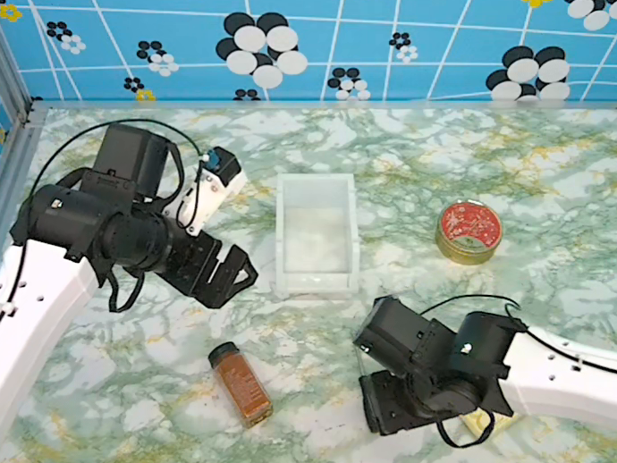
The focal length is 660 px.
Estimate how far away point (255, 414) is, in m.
0.84
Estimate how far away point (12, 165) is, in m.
1.18
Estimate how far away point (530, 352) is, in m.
0.56
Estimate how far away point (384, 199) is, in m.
1.09
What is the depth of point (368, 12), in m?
1.12
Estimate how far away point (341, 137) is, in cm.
118.5
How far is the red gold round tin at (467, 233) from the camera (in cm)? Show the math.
Actual size ≈ 9.9 cm
Opposite edges: (443, 209), (491, 257)
Apparent size = √((491 − 443)² + (257 − 209)²) = 68 px
Depth = focal length × actual size / apparent size = 660 × 9.9 / 68 = 96.1 cm
